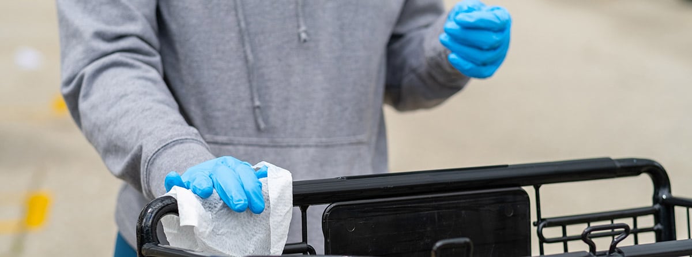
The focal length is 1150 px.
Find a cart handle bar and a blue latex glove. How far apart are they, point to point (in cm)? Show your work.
Cart handle bar: pixel (476, 180), depth ~ 136.7 cm
Blue latex glove: pixel (224, 182), depth ~ 124.2 cm
Difference across the image ~ 28.8 cm
Depth difference = 136.7 - 124.2 = 12.5 cm
Distance = sqrt(difference across the image**2 + depth difference**2) = sqrt(28.8**2 + 12.5**2) = 31.4 cm
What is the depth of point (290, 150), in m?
1.66
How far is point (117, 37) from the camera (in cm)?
154.8
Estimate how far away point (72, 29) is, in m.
1.55
